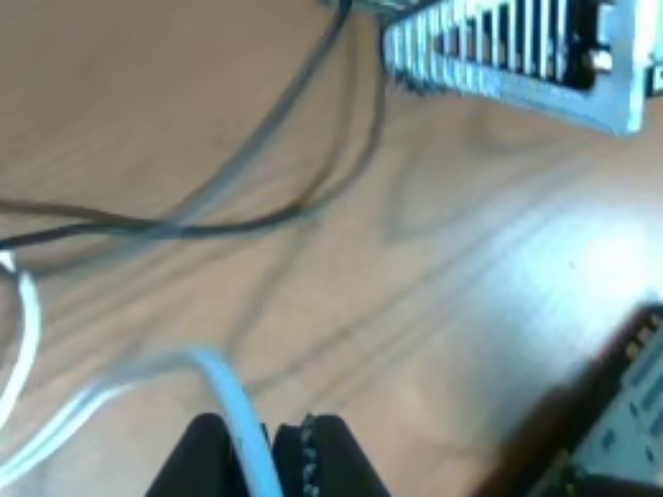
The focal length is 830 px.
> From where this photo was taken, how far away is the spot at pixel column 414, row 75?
Around 242 mm.
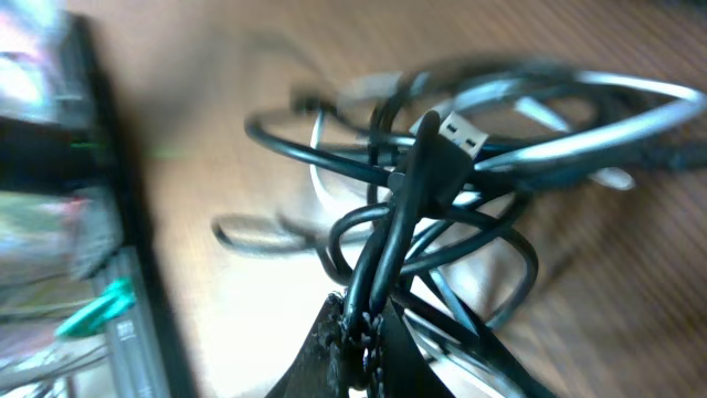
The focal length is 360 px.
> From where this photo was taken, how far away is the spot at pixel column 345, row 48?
Around 214 mm.
